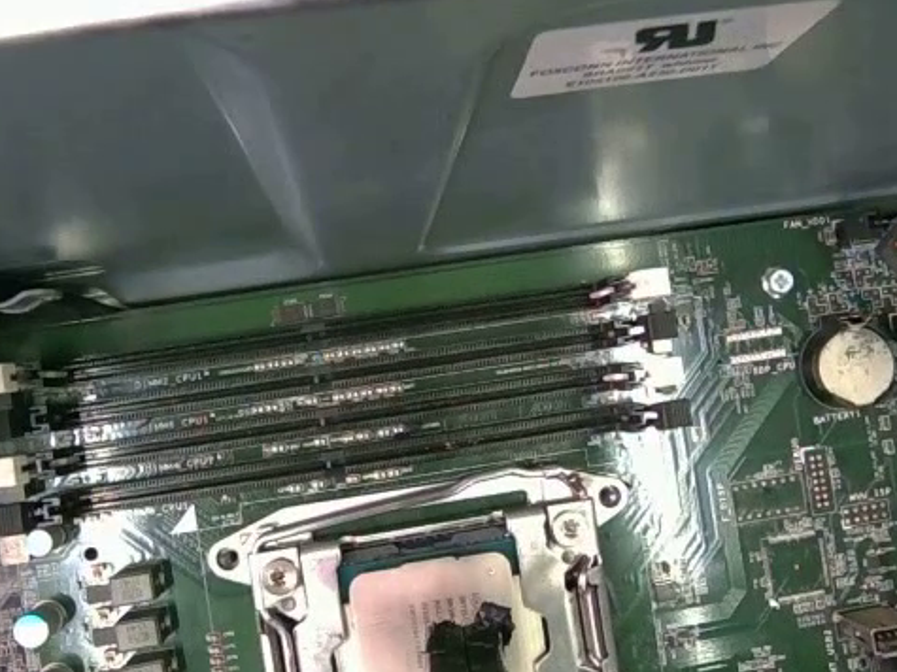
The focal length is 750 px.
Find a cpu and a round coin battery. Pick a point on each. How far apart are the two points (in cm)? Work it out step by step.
Cpu: pixel (431, 591), depth ≈ 17.7 cm
Round coin battery: pixel (854, 357), depth ≈ 18.8 cm
Difference in the image plane ≈ 12.1 cm
Depth difference = 18.8 − 17.7 = 1.1 cm
Straight-line distance = √(difference in the image plane² + depth difference²) = √(12.1² + 1.1²) = 12.1 cm
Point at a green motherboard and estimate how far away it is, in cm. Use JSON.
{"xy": [799, 523], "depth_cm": 19.2}
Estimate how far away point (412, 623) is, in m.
0.18
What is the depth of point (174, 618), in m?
0.18
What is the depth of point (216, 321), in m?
0.18
